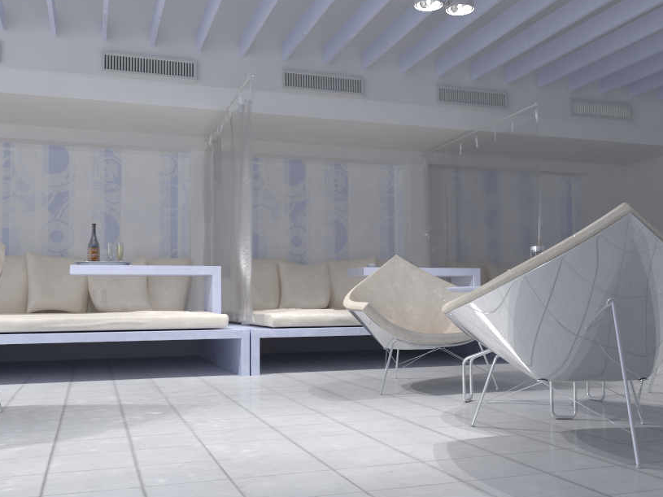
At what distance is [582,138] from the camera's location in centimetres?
684

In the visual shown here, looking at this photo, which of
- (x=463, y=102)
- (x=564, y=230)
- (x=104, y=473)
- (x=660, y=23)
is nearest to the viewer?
(x=104, y=473)

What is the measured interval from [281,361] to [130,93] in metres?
2.38

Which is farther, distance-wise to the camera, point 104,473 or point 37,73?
point 37,73

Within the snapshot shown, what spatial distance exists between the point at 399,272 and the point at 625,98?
157 inches

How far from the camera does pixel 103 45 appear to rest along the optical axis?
5.52m

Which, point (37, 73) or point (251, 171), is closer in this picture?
point (251, 171)

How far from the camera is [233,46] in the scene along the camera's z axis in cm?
583

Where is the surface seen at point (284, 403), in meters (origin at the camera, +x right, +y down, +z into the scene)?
(-0.22, 0.73, 3.39)

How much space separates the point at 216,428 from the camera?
108 inches

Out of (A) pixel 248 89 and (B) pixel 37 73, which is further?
(A) pixel 248 89

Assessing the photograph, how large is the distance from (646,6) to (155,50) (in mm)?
3586

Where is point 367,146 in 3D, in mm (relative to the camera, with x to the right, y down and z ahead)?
(355, -1004, 7144)

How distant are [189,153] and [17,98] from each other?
175 cm

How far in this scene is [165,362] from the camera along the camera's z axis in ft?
19.0

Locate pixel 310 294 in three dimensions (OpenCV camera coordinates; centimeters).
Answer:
(-19, 42, 666)

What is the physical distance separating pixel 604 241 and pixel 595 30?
12.7ft

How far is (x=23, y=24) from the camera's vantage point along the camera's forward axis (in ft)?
17.6

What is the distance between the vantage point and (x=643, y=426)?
2.65m

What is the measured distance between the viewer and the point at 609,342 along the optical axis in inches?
88.8

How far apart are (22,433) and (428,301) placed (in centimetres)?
236

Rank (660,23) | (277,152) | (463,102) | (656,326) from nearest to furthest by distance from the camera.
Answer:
(656,326)
(660,23)
(463,102)
(277,152)

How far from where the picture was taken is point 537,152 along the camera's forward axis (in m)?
5.49
